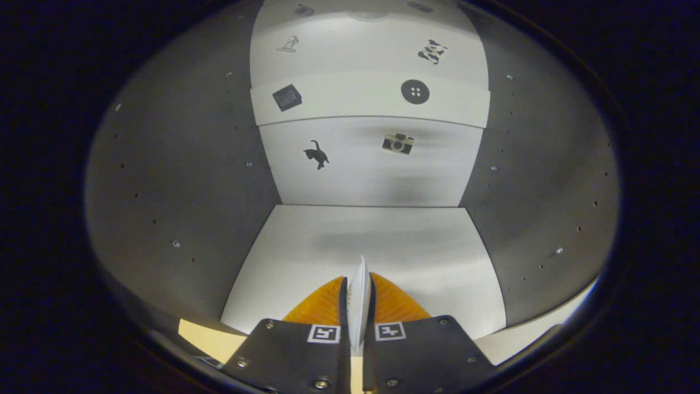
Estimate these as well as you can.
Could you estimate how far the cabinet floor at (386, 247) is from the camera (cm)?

~22.6 cm

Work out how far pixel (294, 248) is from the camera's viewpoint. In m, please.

~0.230 m

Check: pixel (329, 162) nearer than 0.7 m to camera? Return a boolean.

True

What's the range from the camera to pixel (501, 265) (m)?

~0.151 m

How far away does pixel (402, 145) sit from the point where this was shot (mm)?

~242 mm

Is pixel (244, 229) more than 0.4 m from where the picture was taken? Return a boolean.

False

